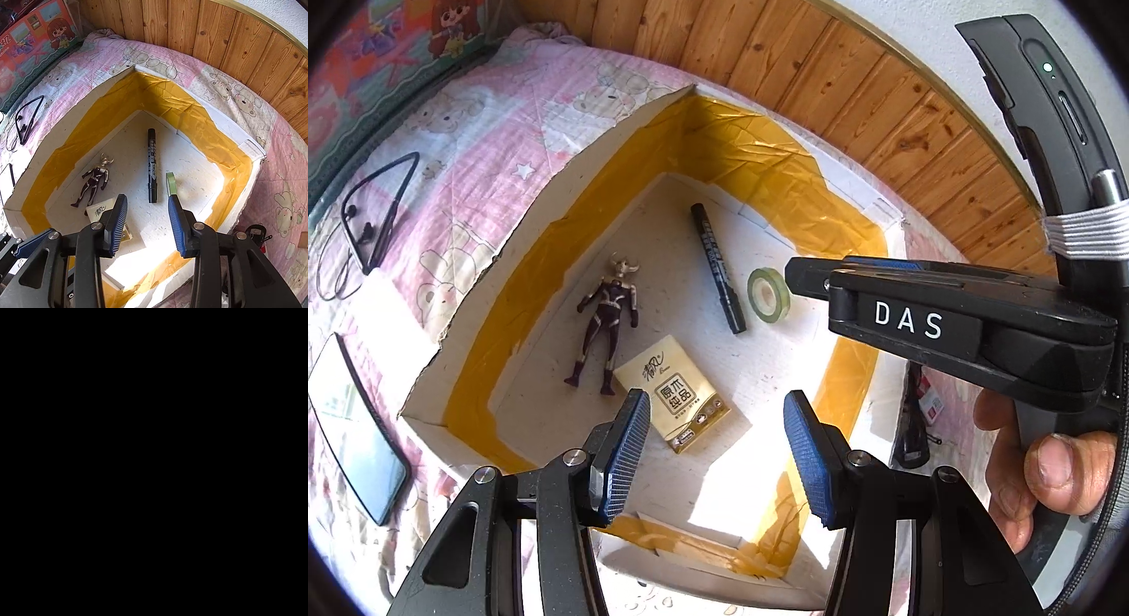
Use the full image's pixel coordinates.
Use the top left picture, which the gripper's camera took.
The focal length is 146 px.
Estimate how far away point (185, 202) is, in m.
0.24
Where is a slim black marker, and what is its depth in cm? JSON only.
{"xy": [152, 166], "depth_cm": 24.4}
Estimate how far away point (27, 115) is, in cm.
32.7
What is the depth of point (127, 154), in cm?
26.7
